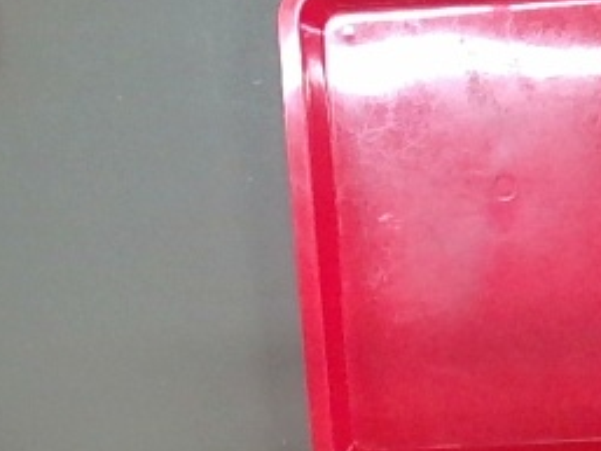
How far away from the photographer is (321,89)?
583 millimetres

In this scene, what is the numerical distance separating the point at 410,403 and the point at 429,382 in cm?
1.9

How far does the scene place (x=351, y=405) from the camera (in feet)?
1.969

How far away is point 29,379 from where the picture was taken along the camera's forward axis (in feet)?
2.091

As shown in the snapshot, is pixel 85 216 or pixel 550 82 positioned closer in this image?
pixel 550 82

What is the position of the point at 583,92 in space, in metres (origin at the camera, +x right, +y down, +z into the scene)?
(0.177, -0.084, 0.564)

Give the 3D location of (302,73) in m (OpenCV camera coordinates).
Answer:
(0.004, -0.089, 0.562)

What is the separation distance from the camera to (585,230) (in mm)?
570

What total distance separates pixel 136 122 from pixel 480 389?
0.921 feet

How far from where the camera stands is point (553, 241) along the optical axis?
57.4 centimetres

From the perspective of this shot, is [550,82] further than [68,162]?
No

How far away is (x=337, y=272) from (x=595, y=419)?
0.651ft

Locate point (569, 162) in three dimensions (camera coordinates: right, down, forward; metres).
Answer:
(0.171, -0.041, 0.569)

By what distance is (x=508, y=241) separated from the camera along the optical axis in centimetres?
57.8

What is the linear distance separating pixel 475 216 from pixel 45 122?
0.281 meters

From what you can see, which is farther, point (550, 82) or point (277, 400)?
point (277, 400)

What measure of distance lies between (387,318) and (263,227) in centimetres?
10.0

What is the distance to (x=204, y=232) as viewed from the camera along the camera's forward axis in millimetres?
611

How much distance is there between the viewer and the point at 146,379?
2.050 ft

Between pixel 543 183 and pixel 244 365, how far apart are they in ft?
0.758

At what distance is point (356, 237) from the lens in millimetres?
594
